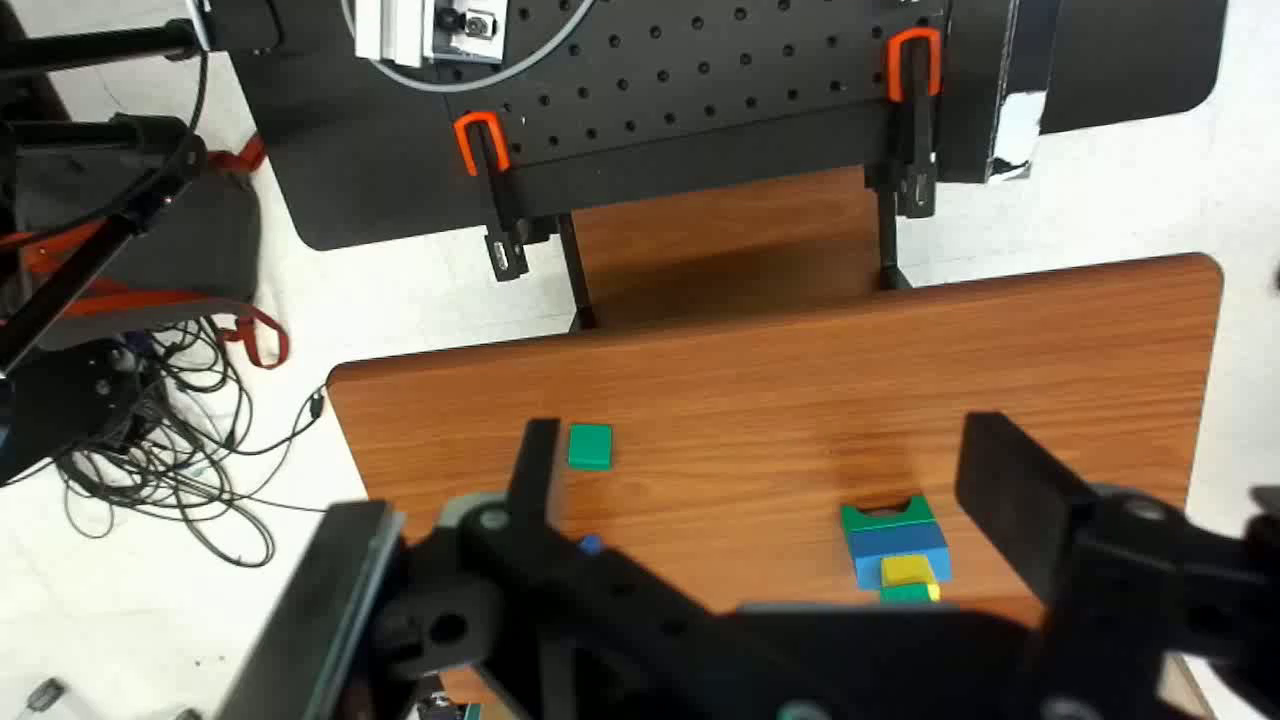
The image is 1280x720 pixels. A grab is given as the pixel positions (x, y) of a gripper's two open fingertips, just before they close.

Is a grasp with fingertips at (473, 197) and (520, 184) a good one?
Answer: Yes

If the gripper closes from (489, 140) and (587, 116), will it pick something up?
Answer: No

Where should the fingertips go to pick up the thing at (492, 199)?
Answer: [[473, 198], [523, 186]]

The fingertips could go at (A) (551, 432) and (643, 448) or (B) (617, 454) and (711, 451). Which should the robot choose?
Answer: A

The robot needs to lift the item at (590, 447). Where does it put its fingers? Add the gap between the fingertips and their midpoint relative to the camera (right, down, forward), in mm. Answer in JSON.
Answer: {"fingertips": [[565, 447], [628, 448]], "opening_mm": 45, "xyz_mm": [-31, 62, 530]}

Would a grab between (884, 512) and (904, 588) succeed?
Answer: Yes

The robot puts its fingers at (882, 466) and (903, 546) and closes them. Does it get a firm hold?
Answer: No

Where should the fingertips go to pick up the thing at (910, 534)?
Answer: [[840, 570], [959, 552]]

